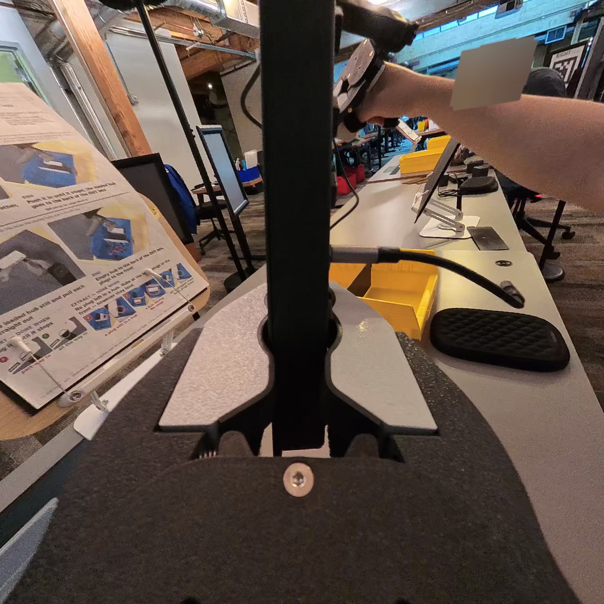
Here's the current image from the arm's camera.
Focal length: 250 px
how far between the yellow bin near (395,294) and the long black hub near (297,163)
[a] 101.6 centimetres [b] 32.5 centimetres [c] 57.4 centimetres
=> c
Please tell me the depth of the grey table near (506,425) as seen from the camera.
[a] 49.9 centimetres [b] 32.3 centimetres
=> b
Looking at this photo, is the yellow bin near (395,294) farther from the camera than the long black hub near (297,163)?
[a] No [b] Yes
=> b
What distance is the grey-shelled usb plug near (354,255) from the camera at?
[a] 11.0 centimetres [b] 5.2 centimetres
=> a
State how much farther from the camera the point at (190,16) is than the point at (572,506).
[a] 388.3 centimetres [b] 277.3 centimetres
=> a
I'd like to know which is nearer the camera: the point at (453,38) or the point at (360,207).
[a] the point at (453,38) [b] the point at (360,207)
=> b
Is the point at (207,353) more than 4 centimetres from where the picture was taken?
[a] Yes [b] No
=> a
